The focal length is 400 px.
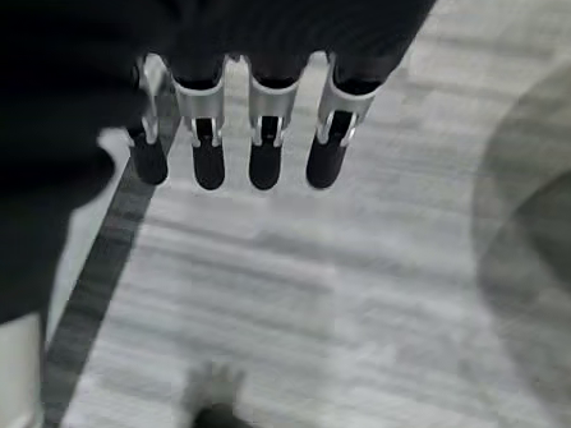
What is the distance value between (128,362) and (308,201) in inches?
14.50

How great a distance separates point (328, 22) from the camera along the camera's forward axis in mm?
77

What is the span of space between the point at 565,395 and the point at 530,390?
0.04m

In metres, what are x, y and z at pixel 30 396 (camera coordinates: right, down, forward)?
(-0.070, 0.050, 0.099)

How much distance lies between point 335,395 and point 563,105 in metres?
0.60

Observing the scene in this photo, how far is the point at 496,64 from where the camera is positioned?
2.568 ft

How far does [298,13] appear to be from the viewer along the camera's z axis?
0.241ft

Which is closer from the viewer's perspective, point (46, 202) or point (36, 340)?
point (46, 202)

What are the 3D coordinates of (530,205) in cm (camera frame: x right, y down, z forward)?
(36.4, -1.0, 66.6)

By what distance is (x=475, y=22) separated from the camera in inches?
32.49

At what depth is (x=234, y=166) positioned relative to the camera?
0.69 meters

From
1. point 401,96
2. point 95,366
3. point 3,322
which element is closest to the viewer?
point 3,322

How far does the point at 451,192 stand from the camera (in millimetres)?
672

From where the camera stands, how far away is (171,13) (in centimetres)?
6.2

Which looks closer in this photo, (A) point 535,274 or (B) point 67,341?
(B) point 67,341

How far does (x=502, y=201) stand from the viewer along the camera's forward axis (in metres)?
0.67

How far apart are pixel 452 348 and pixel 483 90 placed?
1.456 ft

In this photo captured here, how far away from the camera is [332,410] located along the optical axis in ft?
1.72

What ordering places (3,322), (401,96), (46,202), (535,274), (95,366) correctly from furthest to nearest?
1. (401,96)
2. (535,274)
3. (95,366)
4. (3,322)
5. (46,202)

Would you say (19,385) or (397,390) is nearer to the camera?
(19,385)

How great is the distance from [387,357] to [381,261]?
5.48 inches

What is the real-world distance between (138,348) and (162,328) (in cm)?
4.3

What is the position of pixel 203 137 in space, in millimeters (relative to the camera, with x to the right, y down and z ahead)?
(-32, -30, 160)
